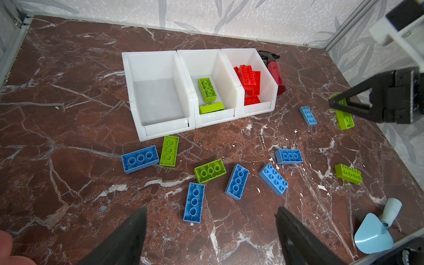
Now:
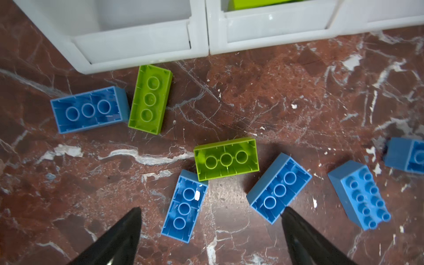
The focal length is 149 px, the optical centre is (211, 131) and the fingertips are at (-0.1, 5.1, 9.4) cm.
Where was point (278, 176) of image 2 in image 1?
[235, 175]
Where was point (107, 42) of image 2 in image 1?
[156, 127]
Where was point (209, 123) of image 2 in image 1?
[198, 159]
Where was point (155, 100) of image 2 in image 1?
[172, 150]
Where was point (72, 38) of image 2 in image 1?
[143, 126]
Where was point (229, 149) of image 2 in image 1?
[211, 165]
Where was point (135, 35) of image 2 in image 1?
[168, 124]
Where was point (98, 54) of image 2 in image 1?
[151, 132]
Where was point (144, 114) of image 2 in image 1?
[167, 157]
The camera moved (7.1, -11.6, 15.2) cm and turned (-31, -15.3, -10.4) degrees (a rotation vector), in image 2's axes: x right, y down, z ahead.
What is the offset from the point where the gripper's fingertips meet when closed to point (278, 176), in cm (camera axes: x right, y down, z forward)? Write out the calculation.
Same point in image 1: (235, 175)
Lens distortion: small
Without the rotation = (235, 175) rotated by (31, 15.3, 10.4) degrees = (277, 100)
Parallax in y = 100 - 176 = -76 px
Pixels from centre = 100 - 131 = -31 px
Depth = (focal length * move down - pixels from centre * move ahead) / parallax = (149 * (-11.6) - (-31) * 15.2) / (-76) = (-1728.4 - (-471.2)) / (-76) = -1257.2 / (-76) = 16.5 cm
Right of the camera ~ 7.5 cm
Down from the camera ~ 4.6 cm
Offset = (right, down, depth) - fingertips = (7.5, 4.6, 16.5) - (-0.1, 5.1, 9.4) = (7.6, -0.5, 7.1) cm
Would closing now pinch that exact spot? no
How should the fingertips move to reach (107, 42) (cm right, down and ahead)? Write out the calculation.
Same point in image 1: (156, 127)
Lens distortion: small
Without the rotation = (156, 127) rotated by (31, 15.3, 10.4) degrees = (202, 31)
Parallax in x = 202 - 107 = 95 px
Pixels from centre = 202 - 211 = -9 px
Depth = (focal length * move right - pixels from centre * move ahead) / parallax = (149 * 7.1 - (-9) * 15.2) / 95 = (1057.9 - (-136.8)) / 95 = 1194.7 / 95 = 12.6 cm
Right of the camera ~ -8.8 cm
Down from the camera ~ -7.2 cm
Offset = (right, down, depth) - fingertips = (-8.8, -7.2, 12.6) - (-0.1, 5.1, 9.4) = (-8.7, -12.3, 3.2) cm
Would closing now pinch that exact spot? no
